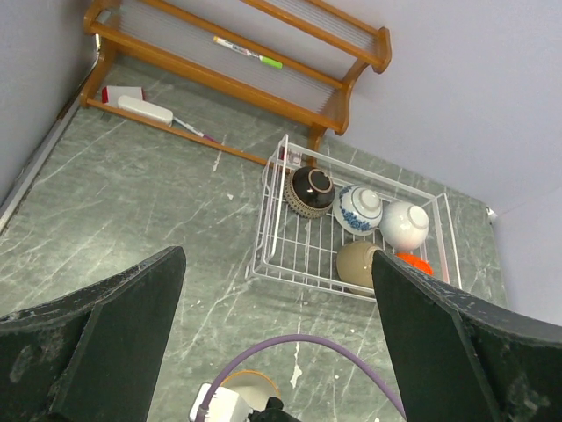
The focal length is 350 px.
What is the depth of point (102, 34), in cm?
57.3
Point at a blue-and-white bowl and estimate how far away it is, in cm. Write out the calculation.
Location: (357, 207)
Edges: (344, 228), (370, 190)
Size in pixels = sqrt((370 - 344)^2 + (228 - 190)^2) = 46 px
Real size ≈ 9.7 cm
Distance from the camera = focal length * real size / size in pixels = 350 * 9.7 / 46 = 73.8 cm
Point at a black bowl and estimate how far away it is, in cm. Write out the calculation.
Location: (313, 186)
Edges: (292, 177), (334, 198)
Size in pixels = sqrt((334 - 292)^2 + (198 - 177)^2) = 47 px
Real size ≈ 9.3 cm
Distance from the camera = focal length * real size / size in pixels = 350 * 9.3 / 47 = 69.3 cm
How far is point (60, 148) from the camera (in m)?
0.605
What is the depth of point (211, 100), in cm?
79.1
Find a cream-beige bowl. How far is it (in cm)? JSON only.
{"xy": [354, 259], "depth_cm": 64.8}
